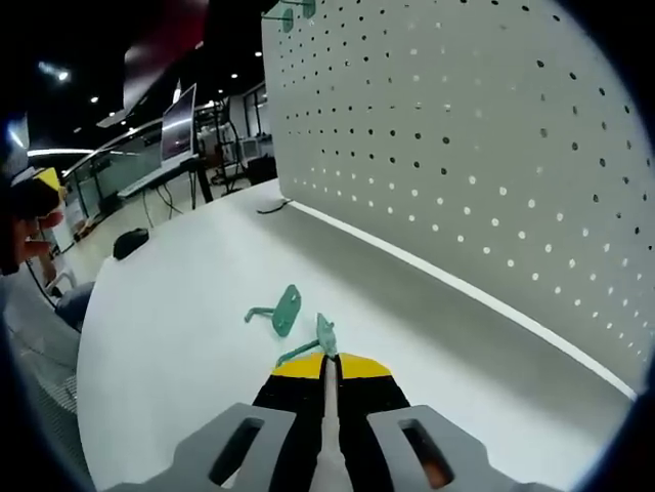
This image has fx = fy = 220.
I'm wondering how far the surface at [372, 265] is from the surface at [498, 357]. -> 15.1 cm
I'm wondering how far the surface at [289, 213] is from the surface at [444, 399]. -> 32.1 cm
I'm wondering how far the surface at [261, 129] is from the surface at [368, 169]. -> 582.4 cm
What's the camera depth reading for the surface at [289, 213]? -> 34.3 cm
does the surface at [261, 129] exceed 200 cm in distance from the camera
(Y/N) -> Y
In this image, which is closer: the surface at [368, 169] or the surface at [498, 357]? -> The surface at [498, 357]
